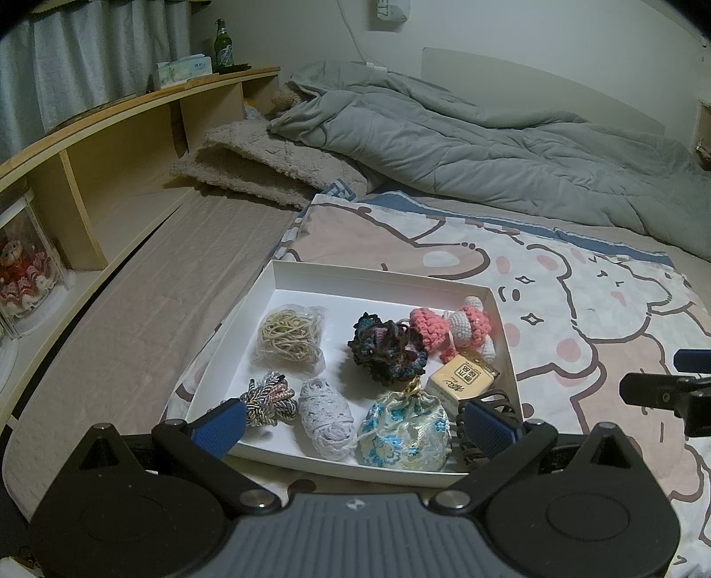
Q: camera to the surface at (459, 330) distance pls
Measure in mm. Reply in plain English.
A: About 381 mm.
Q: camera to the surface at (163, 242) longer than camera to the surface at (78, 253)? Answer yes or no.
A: Yes
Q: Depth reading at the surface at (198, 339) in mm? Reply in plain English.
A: Maybe 424 mm.
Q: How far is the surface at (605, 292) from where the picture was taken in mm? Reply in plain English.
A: 495 mm.
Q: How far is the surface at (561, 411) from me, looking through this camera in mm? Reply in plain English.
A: I'd estimate 330 mm.
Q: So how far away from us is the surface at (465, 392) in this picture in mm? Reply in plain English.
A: About 330 mm.
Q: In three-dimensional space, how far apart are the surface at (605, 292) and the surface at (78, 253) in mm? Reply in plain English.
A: 1006 mm
